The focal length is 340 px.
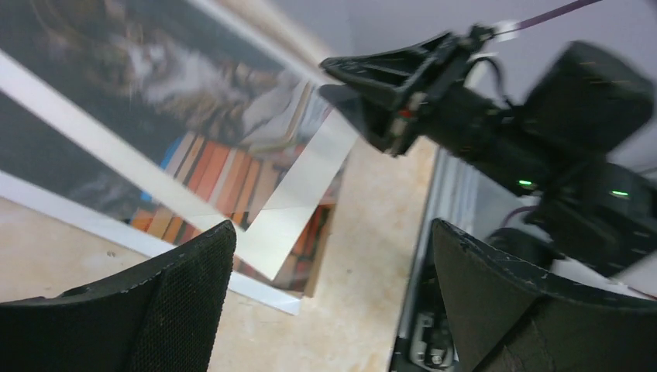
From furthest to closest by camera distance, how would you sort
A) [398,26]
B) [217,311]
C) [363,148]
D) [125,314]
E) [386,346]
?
1. [398,26]
2. [363,148]
3. [386,346]
4. [217,311]
5. [125,314]

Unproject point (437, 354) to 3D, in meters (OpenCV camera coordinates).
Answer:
(0.125, 0.205, 0.403)

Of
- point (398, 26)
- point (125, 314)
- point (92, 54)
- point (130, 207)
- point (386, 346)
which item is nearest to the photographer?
point (125, 314)

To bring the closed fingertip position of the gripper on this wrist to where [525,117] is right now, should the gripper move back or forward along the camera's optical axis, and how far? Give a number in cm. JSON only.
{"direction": "forward", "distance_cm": 10.0}

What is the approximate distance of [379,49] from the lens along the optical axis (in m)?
0.544

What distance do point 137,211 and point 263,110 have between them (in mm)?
177

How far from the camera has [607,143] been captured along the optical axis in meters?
0.229

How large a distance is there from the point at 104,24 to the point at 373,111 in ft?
0.924

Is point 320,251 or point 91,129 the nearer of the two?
point 91,129

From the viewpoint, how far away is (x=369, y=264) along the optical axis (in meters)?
0.407

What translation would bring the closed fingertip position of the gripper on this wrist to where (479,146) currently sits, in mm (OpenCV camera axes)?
(120, -52, 128)

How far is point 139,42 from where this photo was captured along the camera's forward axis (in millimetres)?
343

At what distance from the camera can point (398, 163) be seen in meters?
0.494

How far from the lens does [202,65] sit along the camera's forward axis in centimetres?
37.4

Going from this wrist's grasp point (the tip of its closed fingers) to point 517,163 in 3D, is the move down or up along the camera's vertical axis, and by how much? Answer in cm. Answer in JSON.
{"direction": "up", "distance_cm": 3.7}

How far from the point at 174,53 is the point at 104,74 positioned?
7.5cm

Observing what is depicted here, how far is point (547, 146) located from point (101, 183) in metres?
0.368

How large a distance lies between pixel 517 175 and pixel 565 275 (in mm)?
134

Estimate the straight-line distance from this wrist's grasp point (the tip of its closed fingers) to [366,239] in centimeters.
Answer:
27.6

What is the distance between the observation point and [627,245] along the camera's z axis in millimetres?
238

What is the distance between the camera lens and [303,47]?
46.8 centimetres

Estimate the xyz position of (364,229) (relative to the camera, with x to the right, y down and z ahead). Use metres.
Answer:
(0.038, 0.054, 0.421)

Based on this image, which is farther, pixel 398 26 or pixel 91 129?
pixel 398 26

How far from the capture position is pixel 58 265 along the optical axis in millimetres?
254

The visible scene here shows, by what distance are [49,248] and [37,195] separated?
0.142 feet

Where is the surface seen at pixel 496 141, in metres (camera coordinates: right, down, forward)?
(0.132, -0.036, 0.272)

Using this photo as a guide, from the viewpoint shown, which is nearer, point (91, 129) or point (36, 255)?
point (36, 255)
